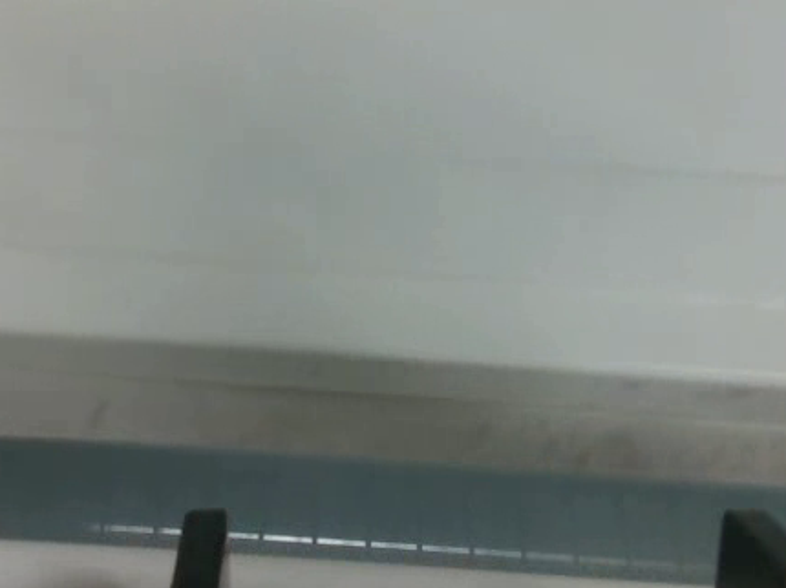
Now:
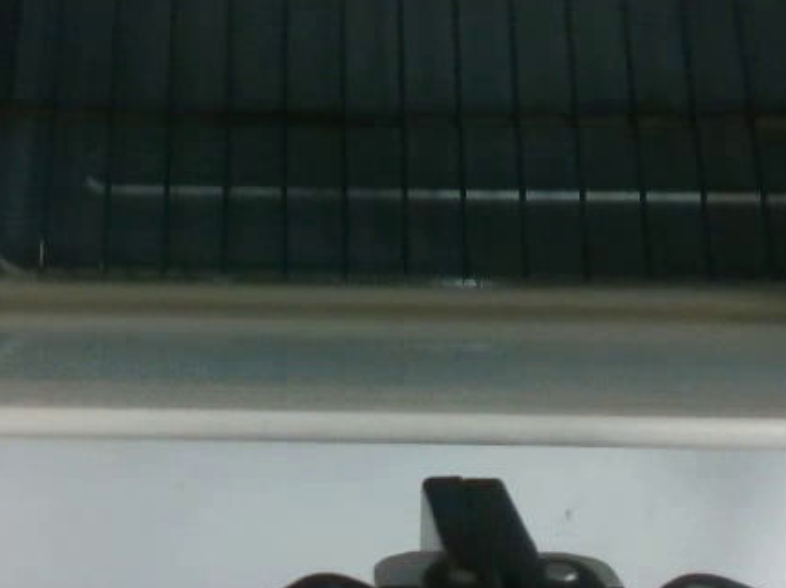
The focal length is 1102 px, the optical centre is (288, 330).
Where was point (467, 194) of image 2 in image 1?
[425, 549]
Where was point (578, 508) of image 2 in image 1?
out of view
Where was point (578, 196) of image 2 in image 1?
[523, 557]
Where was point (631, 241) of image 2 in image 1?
out of view
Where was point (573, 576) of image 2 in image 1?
on the gripper
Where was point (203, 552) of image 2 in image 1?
out of view
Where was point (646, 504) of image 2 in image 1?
out of view
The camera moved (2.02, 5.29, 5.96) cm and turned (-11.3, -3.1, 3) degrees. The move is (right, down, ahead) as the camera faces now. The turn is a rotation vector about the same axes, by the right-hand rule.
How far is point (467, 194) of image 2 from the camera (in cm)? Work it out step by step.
Match in image 1: (425, 549)
Lens distortion: small
Without the rotation = (425, 549) rotated by (11.3, 3.1, -3) degrees = (489, 321)
Shift in y = 321 - 194 = 127 px
Pixels from centre = 321 - 330 = -9 px
Depth = (focal length * move down - pixels from centre * move ahead) / shift = (1102 * 5.29 - (-9) * 5.96) / 127 = (5829.58 - (-53.64)) / 127 = 5883.22 / 127 = 46.3 cm
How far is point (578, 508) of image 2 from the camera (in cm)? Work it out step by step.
Match in image 1: out of view, so can't triangulate
Depth by eye: about 43.5 cm
